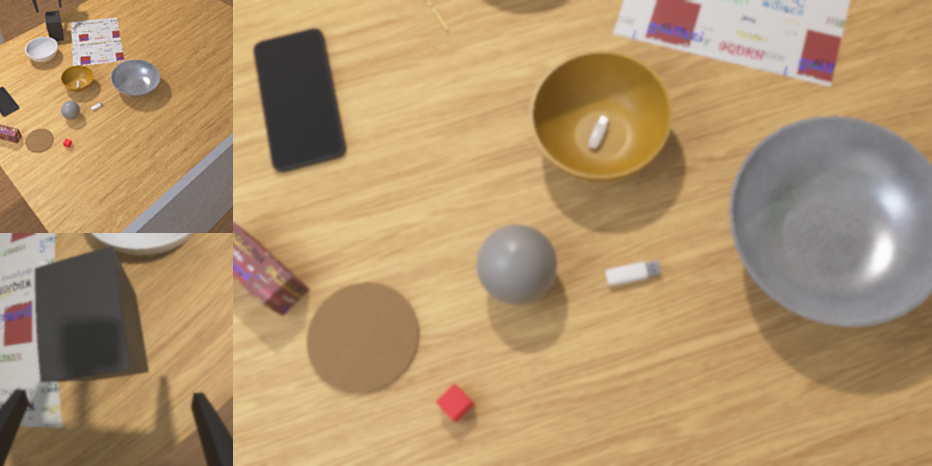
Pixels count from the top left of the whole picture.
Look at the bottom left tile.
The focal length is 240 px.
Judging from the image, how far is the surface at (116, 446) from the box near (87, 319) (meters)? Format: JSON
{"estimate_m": 0.144}
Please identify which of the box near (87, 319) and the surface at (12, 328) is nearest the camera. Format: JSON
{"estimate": "box near (87, 319)"}
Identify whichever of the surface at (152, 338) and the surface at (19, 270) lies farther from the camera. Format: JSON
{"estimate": "surface at (19, 270)"}
